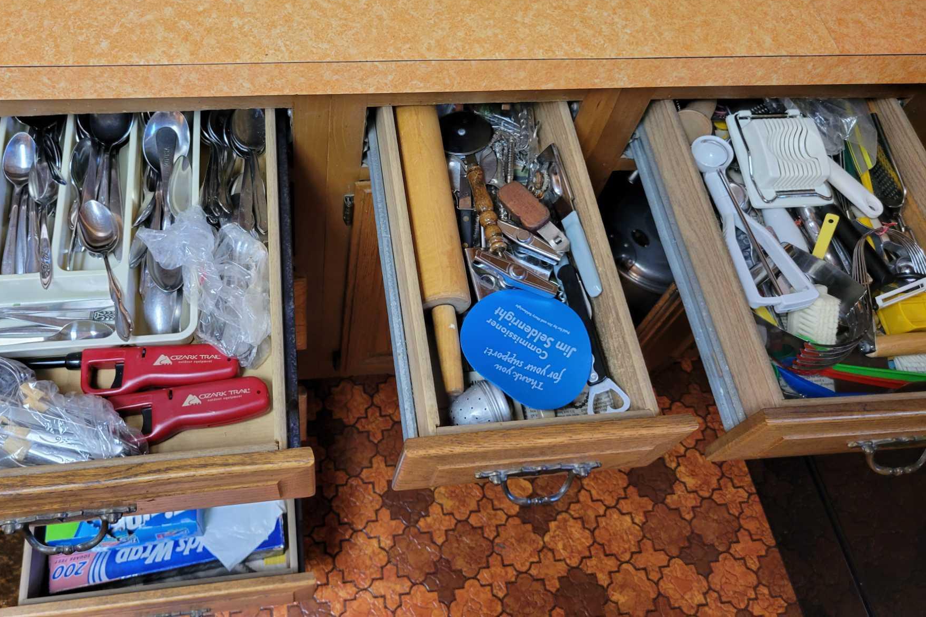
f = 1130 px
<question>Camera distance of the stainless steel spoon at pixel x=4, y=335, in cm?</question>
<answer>around 97.1 cm</answer>
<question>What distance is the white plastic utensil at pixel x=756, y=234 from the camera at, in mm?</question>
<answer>around 1036 mm</answer>
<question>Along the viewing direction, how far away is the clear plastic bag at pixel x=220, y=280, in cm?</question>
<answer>around 100.2 cm</answer>
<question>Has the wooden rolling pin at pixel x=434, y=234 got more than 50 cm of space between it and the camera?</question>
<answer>yes</answer>
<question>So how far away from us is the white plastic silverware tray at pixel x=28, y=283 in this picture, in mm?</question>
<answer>around 986 mm</answer>
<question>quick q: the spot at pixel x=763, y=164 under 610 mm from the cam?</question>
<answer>no</answer>
